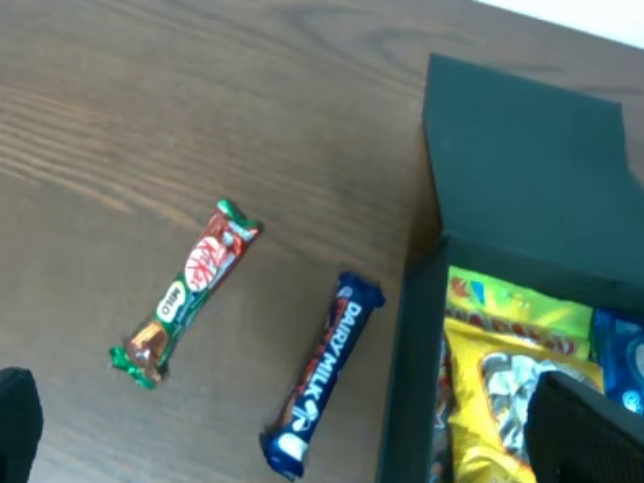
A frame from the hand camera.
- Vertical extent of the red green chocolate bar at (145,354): 3.0 cm
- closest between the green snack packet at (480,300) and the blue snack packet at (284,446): the blue snack packet
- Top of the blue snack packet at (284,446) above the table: 2.9 cm
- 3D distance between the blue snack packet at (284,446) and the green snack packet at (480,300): 17.3 cm
